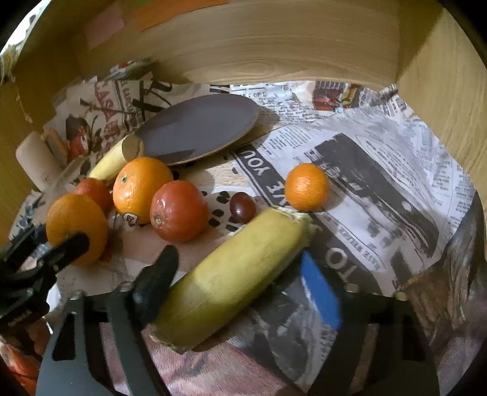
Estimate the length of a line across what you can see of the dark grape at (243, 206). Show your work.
Physical span ≈ 2.0 cm
Edge pixels: (231, 213), (254, 202)
Apparent span = √((254 − 231)² + (213 − 202)²) = 25 px
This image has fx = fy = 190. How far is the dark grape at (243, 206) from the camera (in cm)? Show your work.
Distance from the camera = focal length × physical span ÷ apparent span = 190 × 2.0 ÷ 25 = 15.2 cm
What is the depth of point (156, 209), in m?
0.126
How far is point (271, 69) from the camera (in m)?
0.290
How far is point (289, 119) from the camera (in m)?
0.257
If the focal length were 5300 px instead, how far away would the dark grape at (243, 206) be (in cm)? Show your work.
Distance from the camera = focal length × physical span ÷ apparent span = 5300 × 2.0 ÷ 25 = 424.0 cm
